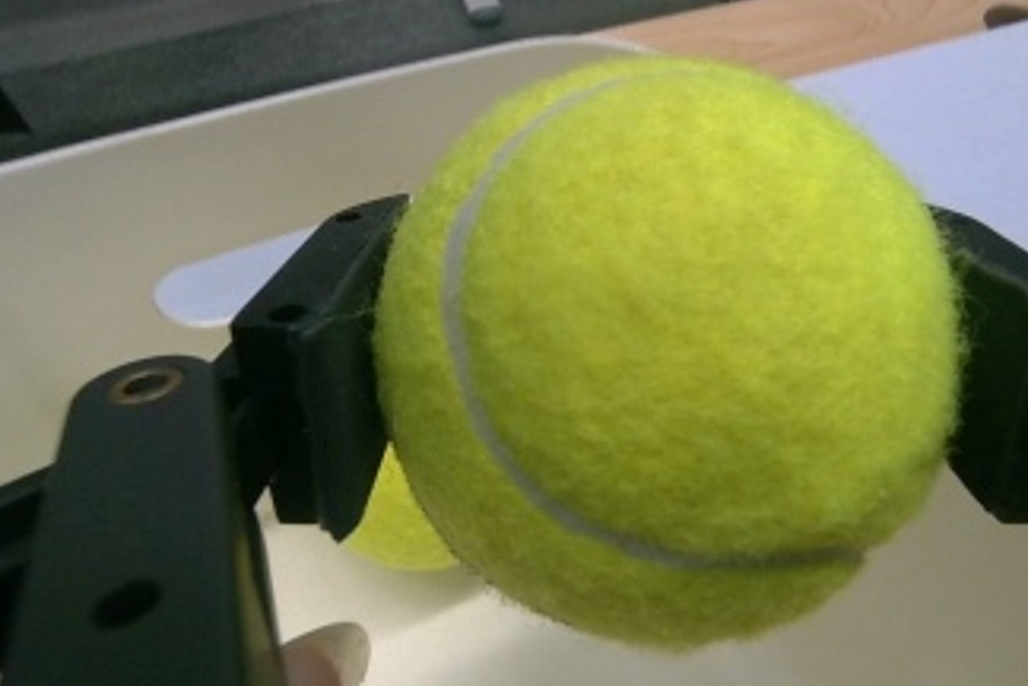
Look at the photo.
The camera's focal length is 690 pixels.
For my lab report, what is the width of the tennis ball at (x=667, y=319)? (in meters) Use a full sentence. The real width of the tennis ball at (x=667, y=319) is roughly 0.049 meters.
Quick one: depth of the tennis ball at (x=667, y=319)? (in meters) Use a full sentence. From the viewpoint of this photo, the tennis ball at (x=667, y=319) is 0.049 meters away.
